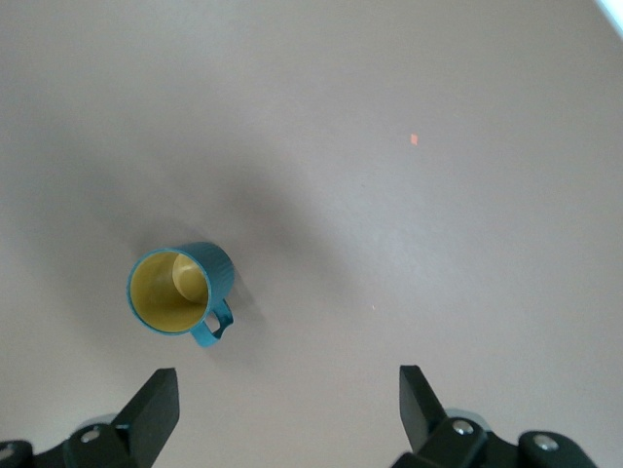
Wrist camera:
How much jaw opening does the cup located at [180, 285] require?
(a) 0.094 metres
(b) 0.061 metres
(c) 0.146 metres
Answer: a
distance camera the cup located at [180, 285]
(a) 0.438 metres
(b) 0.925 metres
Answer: a
